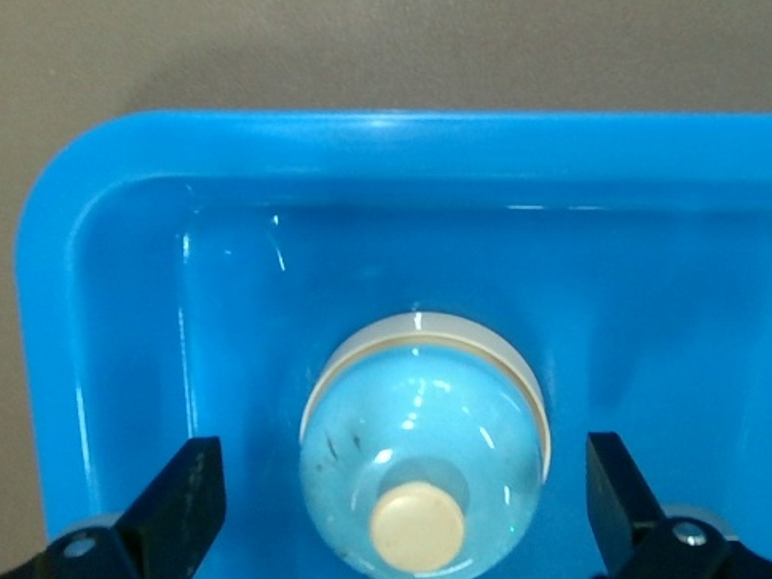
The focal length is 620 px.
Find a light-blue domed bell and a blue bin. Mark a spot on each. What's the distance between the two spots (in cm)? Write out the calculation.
Light-blue domed bell: pixel (423, 450), depth ≈ 13.3 cm
Blue bin: pixel (409, 163), depth ≈ 13.0 cm
Difference across the image ≈ 6.2 cm
Depth difference = 13.3 - 13.0 = 0.3 cm
Total distance = √(difference across the image² + depth difference²) = √(6.2² + 0.3²) = 6.2 cm
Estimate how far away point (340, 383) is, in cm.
14.6
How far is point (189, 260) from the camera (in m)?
0.161
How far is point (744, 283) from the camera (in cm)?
16.0
